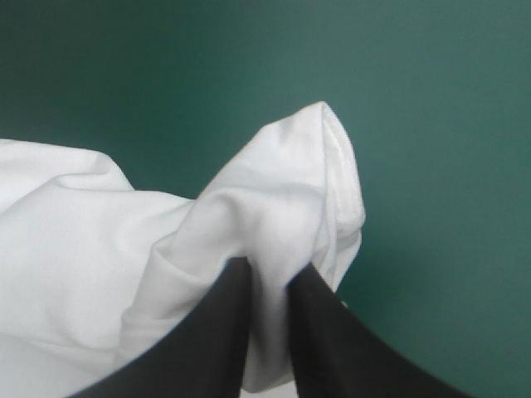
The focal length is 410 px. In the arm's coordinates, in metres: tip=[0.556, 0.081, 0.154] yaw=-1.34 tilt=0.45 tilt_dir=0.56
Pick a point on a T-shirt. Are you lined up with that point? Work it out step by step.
T-shirt: pixel (274, 208)
Spot straight below the gripper: (269, 287)
Offset right in the image ≈ 0.004 m
Offset up in the image ≈ 0.024 m
Image right, in the arm's axes = (cos(yaw), sin(yaw)) = (cos(-1.34), sin(-1.34)) = (0.229, -0.973)
Image up, in the arm's axes = (-sin(yaw), cos(yaw)) = (0.973, 0.229)
Move = offset right · image right + offset up · image up = 0.004 · (0.229, -0.973) + 0.024 · (0.973, 0.229) = (0.024, 0.002) m
Goal = tip + move = (0.556, 0.081) + (0.024, 0.002) = (0.580, 0.083) m
Distance to move = √(0.024² + 0.002²) = 0.024 m
Lined up (within 0.02 m)? 0.024 ≥ 0.02, so no
